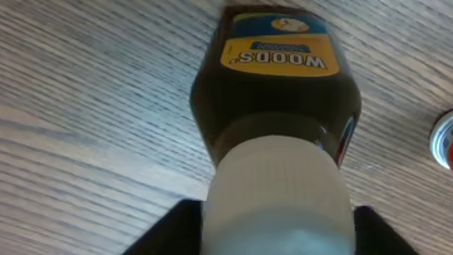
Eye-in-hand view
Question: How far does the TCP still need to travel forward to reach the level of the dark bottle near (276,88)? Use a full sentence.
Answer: Measured along the approach axis, the fingertips are short of the dark bottle near (276,88) by 2.6 centimetres.

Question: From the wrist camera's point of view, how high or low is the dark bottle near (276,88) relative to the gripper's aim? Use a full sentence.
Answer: Looking through the wrist camera, the vertical separation between the gripper's forward line and the dark bottle near (276,88) is 2.1 centimetres up.

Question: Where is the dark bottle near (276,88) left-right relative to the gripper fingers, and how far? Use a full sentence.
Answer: Taken left-right from the claw, the dark bottle near (276,88) is located 0.1 centimetres right.

